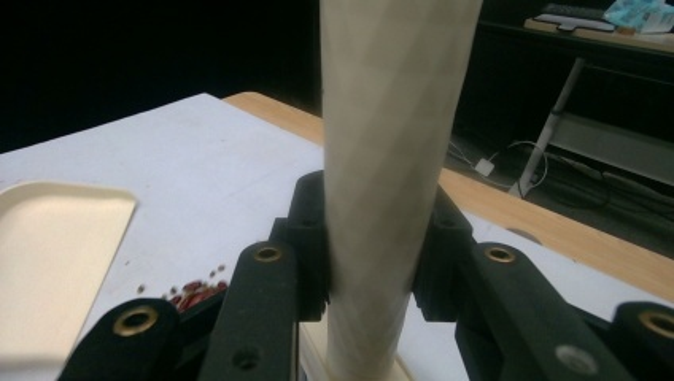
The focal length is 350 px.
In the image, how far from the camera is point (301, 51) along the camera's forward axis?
1431mm

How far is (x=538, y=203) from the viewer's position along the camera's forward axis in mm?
1492

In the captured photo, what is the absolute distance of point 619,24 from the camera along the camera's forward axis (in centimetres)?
93.4

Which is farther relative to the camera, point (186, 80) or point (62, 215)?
point (186, 80)

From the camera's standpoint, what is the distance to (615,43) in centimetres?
80.3

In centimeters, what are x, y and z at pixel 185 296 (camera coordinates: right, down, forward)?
(-12.1, 8.5, 27.5)

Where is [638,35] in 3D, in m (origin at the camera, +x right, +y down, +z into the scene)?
(0.760, -0.390, 0.866)

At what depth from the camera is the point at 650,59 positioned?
0.756 meters

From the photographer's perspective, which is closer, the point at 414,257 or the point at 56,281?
the point at 414,257

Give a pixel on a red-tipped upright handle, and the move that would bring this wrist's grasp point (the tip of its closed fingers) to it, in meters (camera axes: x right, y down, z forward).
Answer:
[390,159], offset (0.000, -0.012, -0.053)

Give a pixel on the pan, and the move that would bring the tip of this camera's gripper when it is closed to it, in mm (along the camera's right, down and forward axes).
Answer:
[54,262], offset (-252, 56, 184)

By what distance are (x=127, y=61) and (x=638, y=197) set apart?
2105 mm

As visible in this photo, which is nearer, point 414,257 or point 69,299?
point 414,257

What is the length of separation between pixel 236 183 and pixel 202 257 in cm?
11.6

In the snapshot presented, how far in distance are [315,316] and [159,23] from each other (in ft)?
4.050

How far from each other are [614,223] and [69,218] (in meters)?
1.779

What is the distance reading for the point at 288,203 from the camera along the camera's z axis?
0.376 m

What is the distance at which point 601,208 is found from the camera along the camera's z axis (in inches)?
58.47

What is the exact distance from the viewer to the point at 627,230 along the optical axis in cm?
138.0
